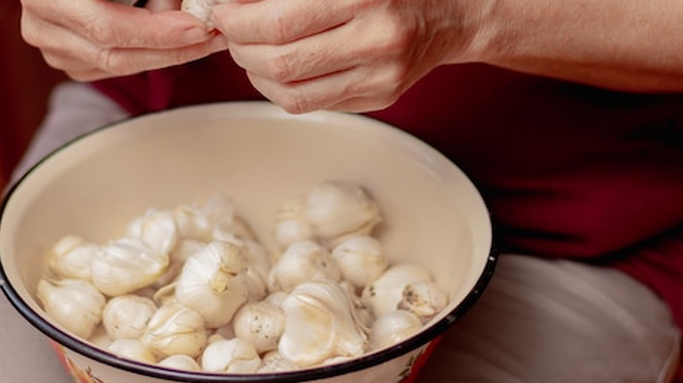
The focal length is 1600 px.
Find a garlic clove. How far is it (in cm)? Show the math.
Pixel: (320, 324)
Edges: (311, 282), (327, 359)
Apparent size = √((327 - 311)² + (359 - 282)²) = 79 px
Real size ≈ 3.6 cm
Distance from the camera = focal length × real size / apparent size = 1600 × 3.6 / 79 = 72.9 cm
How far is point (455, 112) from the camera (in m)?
0.853
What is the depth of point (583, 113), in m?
0.860
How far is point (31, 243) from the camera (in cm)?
79.5
